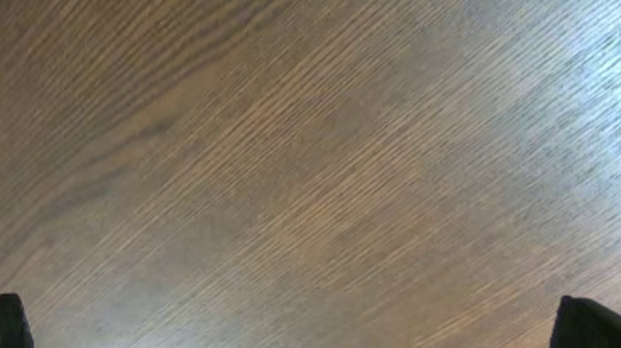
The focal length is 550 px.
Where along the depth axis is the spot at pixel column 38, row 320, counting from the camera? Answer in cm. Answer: 31.0 cm
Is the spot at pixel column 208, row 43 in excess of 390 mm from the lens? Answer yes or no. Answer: no
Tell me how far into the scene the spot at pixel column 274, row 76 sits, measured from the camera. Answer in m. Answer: 0.239 m
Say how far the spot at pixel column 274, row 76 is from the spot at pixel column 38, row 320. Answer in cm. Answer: 19.8 cm
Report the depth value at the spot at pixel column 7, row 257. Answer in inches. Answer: 11.4 in
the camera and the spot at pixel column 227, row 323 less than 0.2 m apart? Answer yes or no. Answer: no
